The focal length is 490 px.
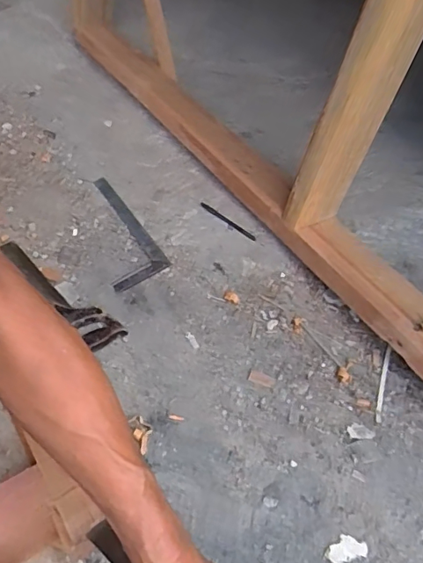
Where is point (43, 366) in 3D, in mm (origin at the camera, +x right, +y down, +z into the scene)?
(-123, 61, 349)

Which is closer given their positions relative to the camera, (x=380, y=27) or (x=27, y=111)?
(x=380, y=27)

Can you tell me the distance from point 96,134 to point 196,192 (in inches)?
12.40

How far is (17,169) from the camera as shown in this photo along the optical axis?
1088 mm

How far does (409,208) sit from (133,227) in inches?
22.90

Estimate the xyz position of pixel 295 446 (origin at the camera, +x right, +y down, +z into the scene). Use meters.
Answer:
(0.118, 0.243, 0.755)

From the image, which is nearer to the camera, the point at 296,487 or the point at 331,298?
the point at 296,487

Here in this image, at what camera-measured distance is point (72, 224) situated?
1005mm

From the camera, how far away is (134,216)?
1014 mm

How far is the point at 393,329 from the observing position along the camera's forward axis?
2.671ft

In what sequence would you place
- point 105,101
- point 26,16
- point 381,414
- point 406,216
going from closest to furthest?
point 381,414 → point 406,216 → point 105,101 → point 26,16

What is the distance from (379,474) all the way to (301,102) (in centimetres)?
99.0

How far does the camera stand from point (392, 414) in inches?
31.86

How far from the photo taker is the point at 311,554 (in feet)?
2.18

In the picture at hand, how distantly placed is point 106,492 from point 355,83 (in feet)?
2.25

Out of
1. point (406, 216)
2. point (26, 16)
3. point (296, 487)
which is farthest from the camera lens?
point (26, 16)

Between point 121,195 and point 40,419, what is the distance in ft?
2.52

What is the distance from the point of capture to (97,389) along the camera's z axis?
37.0 centimetres

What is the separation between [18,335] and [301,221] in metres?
0.66

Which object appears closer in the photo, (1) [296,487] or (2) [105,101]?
(1) [296,487]

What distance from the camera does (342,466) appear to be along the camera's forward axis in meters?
0.74

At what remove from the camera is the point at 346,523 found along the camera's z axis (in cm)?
69.0

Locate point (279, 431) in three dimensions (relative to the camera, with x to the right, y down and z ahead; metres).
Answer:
(0.097, 0.225, 0.769)
